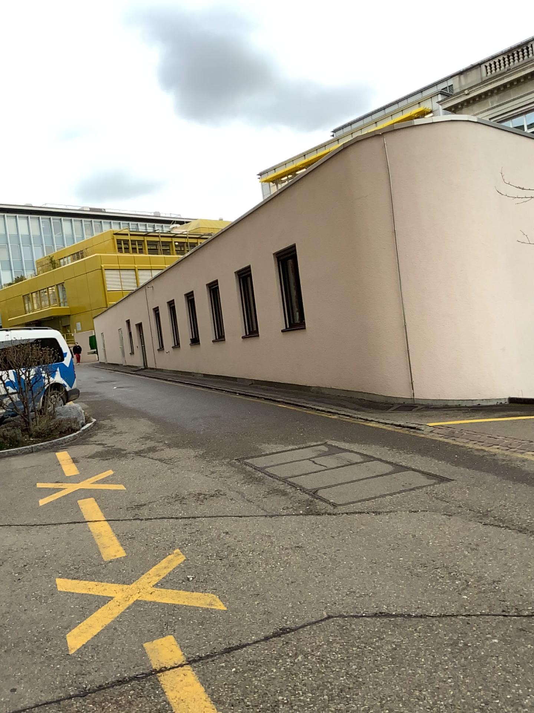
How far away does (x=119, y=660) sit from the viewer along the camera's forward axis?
2.67 m

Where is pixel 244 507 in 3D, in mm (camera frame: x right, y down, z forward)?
(-170, 1278, 4781)

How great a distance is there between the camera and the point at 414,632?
2703mm

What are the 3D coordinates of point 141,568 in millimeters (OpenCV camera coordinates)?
(-786, 1391, 3750)

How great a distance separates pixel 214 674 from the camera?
2506mm

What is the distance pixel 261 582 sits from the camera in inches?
133

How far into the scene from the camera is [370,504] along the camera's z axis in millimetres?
4602

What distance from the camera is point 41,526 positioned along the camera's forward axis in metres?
4.64

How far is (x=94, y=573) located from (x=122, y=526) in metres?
0.76

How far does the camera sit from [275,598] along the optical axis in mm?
3152

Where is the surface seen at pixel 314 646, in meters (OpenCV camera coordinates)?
(0.22, 1.34, 2.66)

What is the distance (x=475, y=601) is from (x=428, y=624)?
33 centimetres

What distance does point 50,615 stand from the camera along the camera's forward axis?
10.5 ft

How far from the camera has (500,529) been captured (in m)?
3.86
